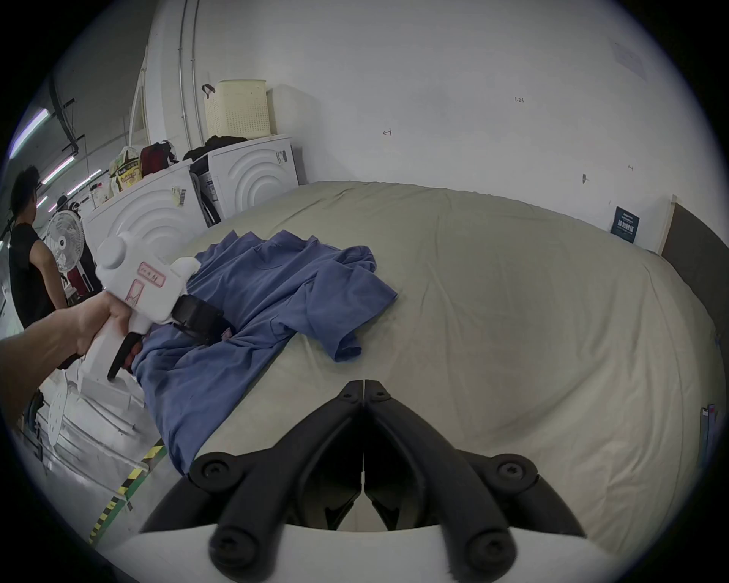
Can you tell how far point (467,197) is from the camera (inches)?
27.4

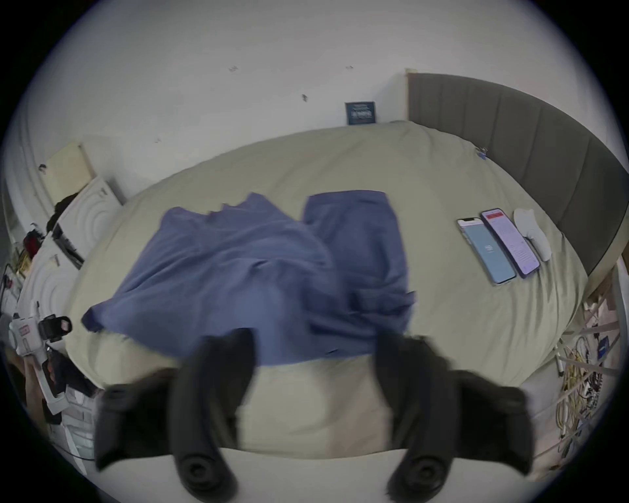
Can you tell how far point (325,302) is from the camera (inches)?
8.6

